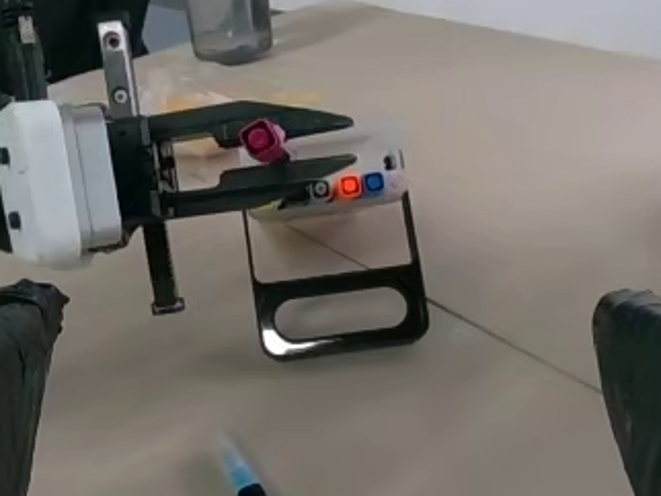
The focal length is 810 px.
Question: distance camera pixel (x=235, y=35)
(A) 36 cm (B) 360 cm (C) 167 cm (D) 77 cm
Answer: D

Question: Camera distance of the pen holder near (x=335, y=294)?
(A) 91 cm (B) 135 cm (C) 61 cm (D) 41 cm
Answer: D

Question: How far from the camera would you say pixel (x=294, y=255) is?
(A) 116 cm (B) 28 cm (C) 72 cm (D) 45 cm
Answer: D

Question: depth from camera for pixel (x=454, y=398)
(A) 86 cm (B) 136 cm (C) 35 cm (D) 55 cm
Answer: C

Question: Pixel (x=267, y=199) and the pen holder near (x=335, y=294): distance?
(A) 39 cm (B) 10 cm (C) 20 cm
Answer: B

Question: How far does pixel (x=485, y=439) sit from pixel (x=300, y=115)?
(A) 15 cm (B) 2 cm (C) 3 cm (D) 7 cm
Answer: A

